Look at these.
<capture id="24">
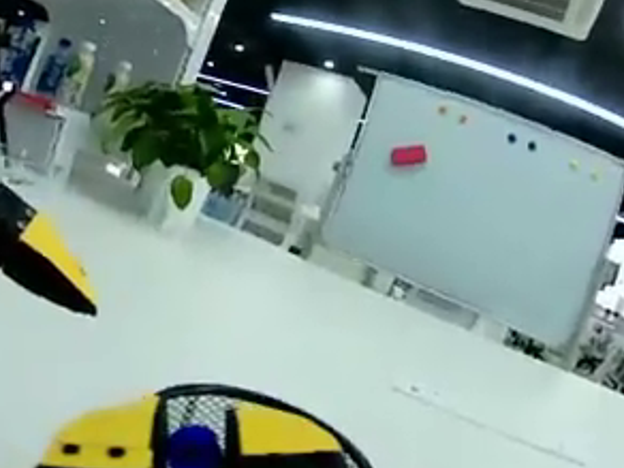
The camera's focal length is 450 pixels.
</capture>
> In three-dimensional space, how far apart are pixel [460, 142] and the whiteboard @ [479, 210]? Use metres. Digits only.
0.21
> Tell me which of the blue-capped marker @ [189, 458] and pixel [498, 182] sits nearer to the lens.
blue-capped marker @ [189, 458]
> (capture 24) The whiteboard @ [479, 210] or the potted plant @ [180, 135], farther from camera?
whiteboard
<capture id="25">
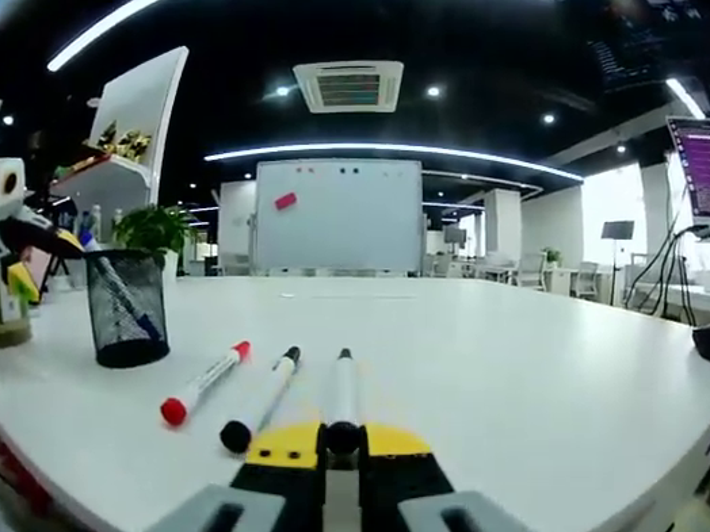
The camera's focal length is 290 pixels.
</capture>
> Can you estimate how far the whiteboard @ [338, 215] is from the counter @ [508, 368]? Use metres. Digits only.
1.33
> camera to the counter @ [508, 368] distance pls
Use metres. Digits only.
0.20
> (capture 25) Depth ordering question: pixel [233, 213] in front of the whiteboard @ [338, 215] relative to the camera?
no
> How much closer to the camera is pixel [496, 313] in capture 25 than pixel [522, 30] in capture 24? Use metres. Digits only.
2.94
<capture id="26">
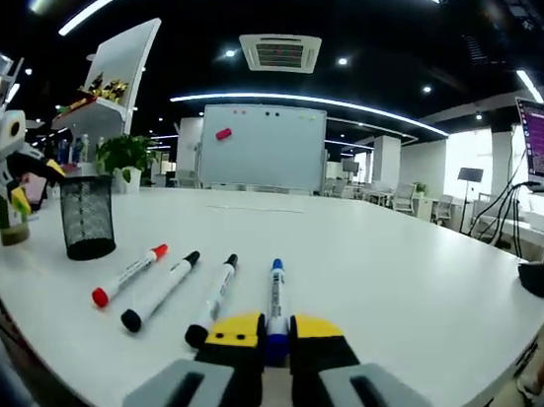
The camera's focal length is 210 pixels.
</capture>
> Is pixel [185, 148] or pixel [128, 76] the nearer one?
pixel [128, 76]
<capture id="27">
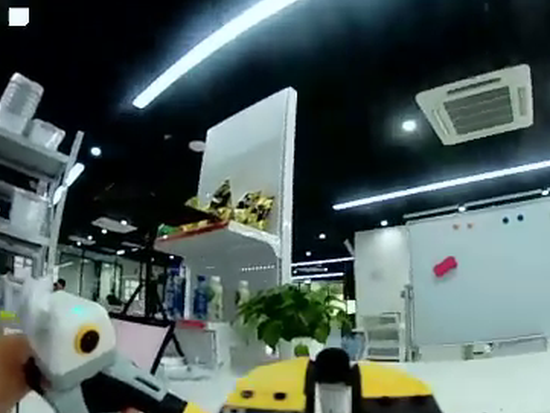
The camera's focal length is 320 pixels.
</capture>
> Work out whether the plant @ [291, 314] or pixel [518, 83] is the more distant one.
pixel [518, 83]
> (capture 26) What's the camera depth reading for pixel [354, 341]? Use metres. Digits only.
0.10
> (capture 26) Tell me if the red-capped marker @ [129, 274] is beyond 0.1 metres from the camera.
yes
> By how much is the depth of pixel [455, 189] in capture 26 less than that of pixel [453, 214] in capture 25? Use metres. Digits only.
2.34
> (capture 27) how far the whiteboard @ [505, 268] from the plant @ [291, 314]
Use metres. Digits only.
0.90
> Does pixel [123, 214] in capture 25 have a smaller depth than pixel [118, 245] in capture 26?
no
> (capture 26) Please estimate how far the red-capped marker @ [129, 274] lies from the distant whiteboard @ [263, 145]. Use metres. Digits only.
1.35
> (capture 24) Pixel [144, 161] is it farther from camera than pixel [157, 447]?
yes
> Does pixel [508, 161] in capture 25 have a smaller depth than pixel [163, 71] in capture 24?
no
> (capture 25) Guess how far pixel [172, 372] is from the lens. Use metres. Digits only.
0.18
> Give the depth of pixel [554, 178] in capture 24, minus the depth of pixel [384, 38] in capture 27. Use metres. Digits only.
-1.09
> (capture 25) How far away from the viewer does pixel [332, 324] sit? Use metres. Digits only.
0.37
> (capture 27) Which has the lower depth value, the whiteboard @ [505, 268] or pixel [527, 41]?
whiteboard @ [505, 268]
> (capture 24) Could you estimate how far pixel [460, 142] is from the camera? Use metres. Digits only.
1.32
